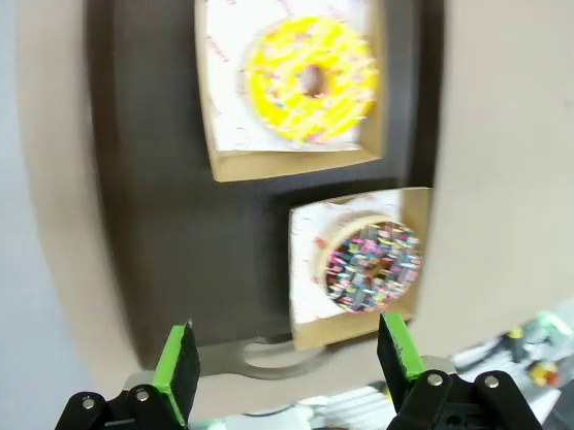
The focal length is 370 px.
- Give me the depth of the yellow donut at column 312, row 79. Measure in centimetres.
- Approx. 26.5 cm
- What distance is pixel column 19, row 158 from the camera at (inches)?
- Approx. 9.8 in
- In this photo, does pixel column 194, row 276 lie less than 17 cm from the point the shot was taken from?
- No
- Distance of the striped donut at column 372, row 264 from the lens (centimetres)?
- Approx. 32.1 cm
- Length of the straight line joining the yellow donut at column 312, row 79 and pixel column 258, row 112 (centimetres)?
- Approx. 4.8 cm
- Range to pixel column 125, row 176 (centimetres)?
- Approx. 27.9 cm
